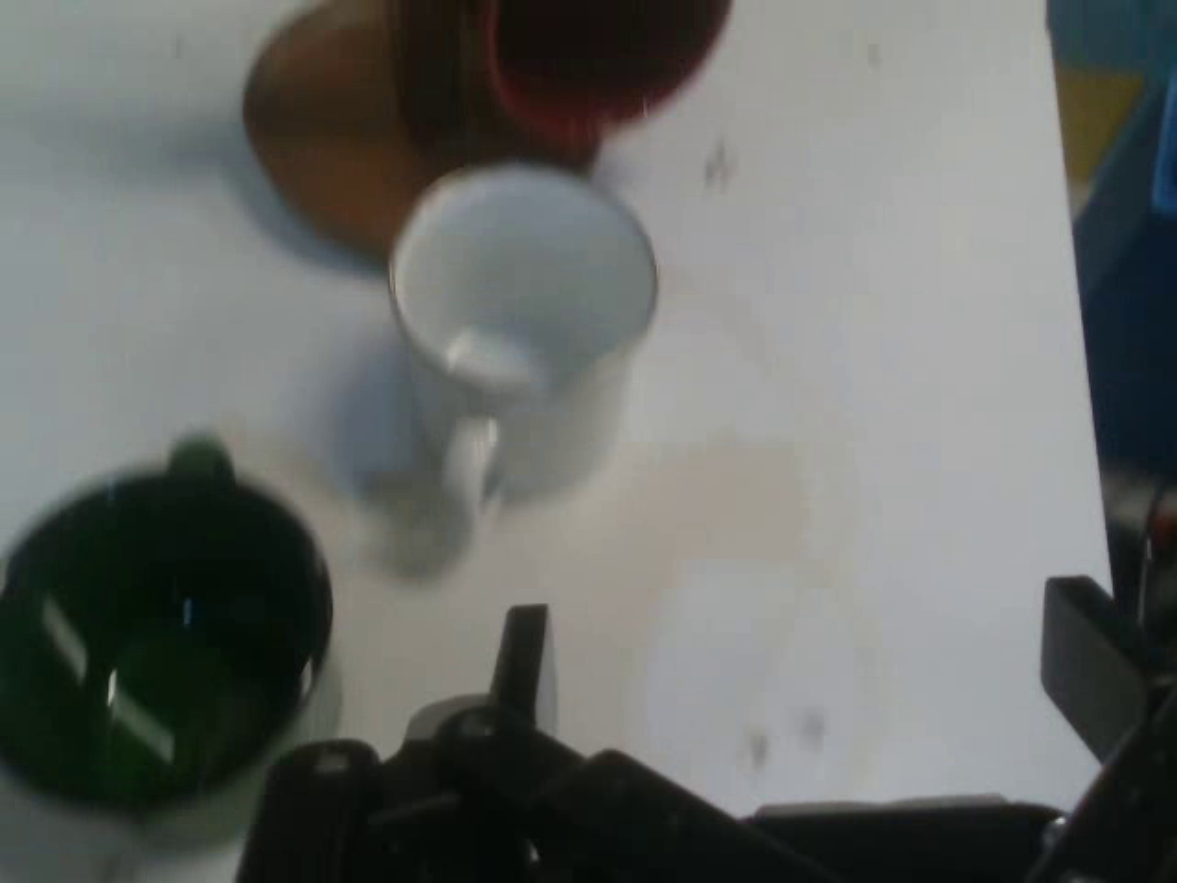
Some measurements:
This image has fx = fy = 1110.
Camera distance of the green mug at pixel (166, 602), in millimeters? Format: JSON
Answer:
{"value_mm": 353}
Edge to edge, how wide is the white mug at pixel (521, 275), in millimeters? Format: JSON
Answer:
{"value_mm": 78}
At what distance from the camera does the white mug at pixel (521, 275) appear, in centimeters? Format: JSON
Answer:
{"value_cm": 39.3}
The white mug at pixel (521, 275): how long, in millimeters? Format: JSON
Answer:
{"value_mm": 112}
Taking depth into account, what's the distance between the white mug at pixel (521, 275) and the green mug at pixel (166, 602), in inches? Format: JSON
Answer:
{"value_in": 6.3}
